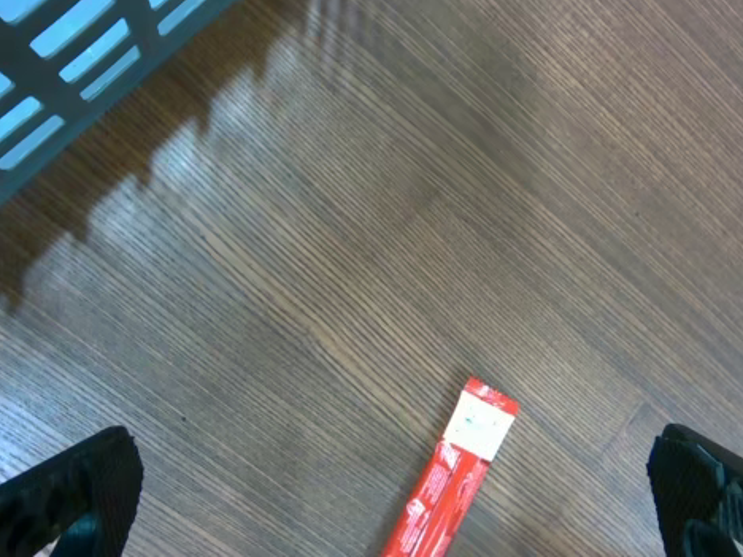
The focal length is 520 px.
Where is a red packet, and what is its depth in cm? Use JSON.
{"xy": [486, 408], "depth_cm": 25.9}
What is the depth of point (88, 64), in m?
0.167
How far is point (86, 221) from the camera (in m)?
0.229
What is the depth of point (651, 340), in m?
0.288
